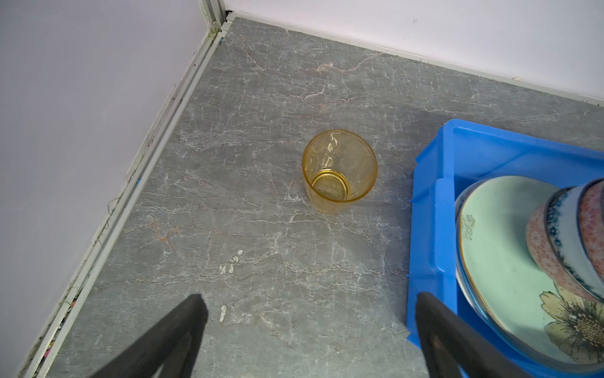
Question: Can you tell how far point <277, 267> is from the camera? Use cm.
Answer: 28.3 cm.

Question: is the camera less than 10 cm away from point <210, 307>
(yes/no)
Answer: No.

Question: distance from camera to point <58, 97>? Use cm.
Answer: 24.9 cm.

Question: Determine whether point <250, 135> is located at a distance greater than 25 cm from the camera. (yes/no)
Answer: Yes.

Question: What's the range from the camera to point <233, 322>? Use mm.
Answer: 260 mm.

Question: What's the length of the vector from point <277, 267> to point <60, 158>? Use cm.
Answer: 29.9 cm.

